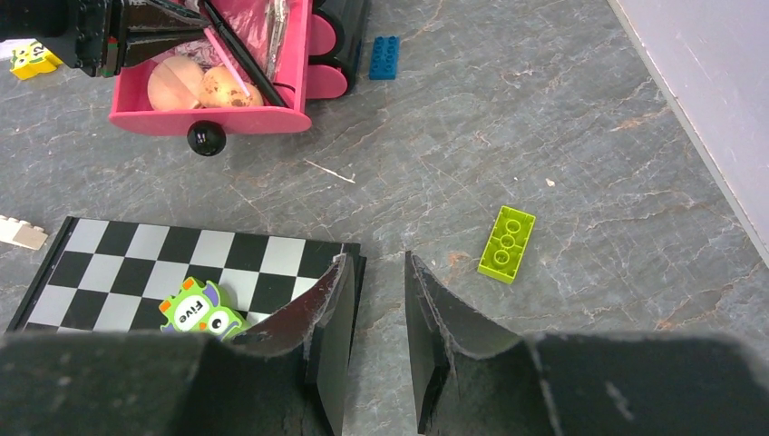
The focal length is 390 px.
**Question:** Would cropping away the right half of this picture keep the part of the chequered board near 119,265 in view?
**Answer:** yes

**Question:** From the camera's view, does the pink pencil near 209,32 add to the count of things on the gripper's right side?
**Answer:** no

